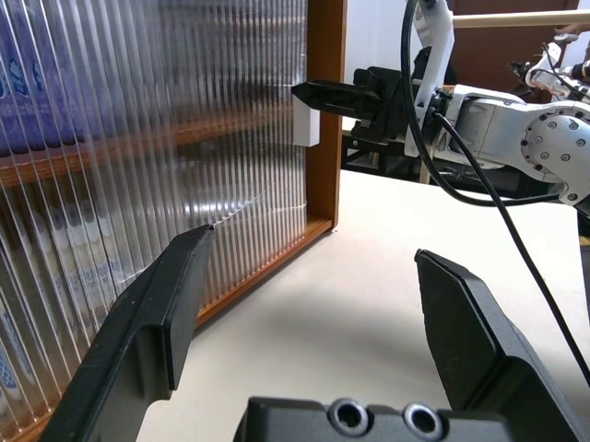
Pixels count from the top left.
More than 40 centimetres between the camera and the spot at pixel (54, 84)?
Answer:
no
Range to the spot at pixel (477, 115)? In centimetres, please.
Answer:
27.3
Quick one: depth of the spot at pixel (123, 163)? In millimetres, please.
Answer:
228
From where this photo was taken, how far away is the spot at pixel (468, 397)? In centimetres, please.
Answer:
7.5
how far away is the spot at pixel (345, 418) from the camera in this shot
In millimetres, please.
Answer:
60
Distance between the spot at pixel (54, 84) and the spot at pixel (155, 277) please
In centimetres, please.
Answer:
17.1
